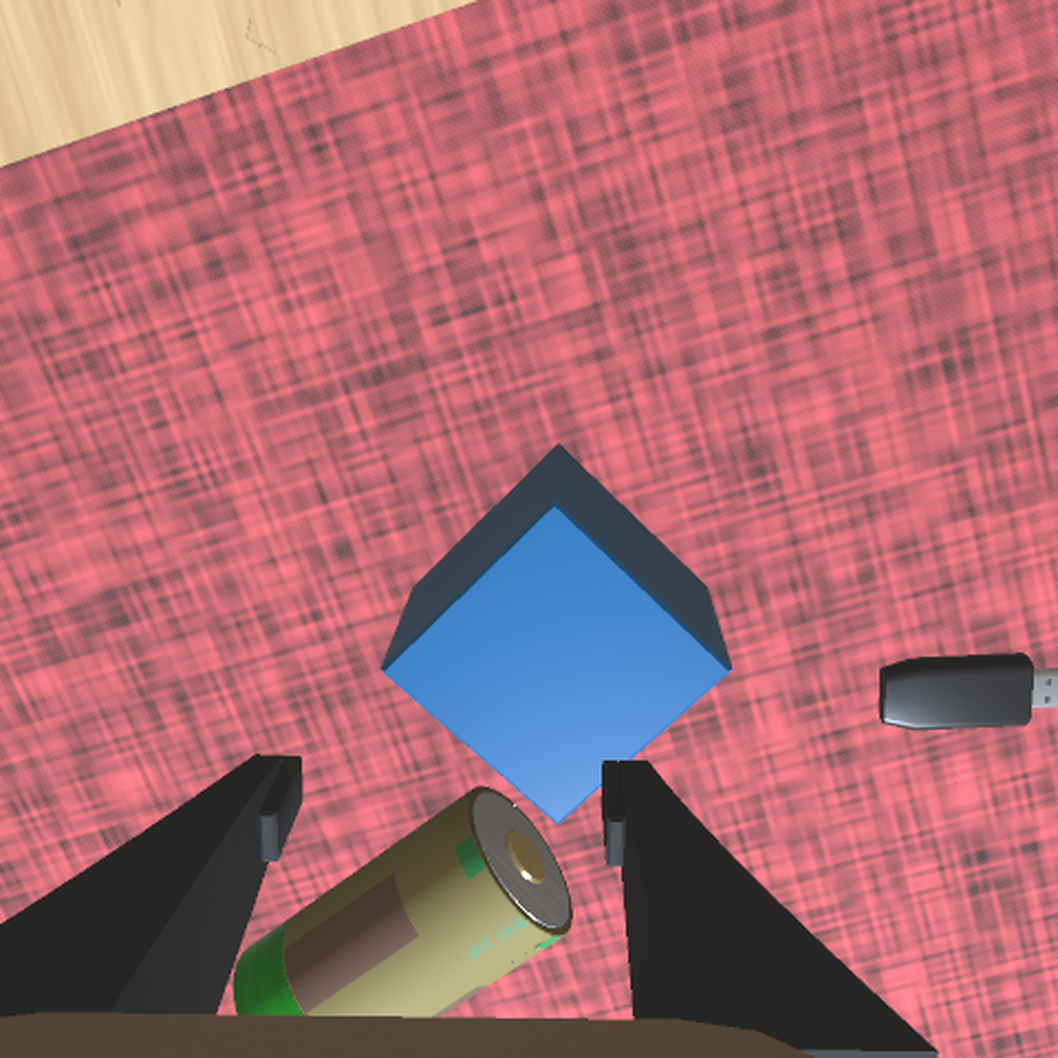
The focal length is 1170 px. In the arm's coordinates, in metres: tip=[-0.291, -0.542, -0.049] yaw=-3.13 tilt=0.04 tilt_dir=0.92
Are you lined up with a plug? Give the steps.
Plug: at (966, 691)
Where the gripper would land: (467, 710)
Offset right in the picture ≈ 0.094 m
Offset up in the picture ≈ -0.010 m
Picture right, in the arm's axes = (cos(yaw), sin(yaw)) = (cos(-3.13), sin(-3.13)) = (-1.000, -0.012)
Picture up, in the arm's axes = (-sin(yaw), cos(yaw)) = (0.012, -1.000)
Move = offset right × picture right + offset up × picture up = 0.094 × (-1.000, -0.012) + (-0.010) × (0.012, -1.000) = (-0.094, 0.009) m
Target = tip + move = (-0.291, -0.542) + (-0.094, 0.009) = (-0.385, -0.533) m
Length of the move = √((-0.094)² + 0.009²) = 0.094 m
Lined up (within 0.02 m)? 0.094 ≥ 0.02, so no
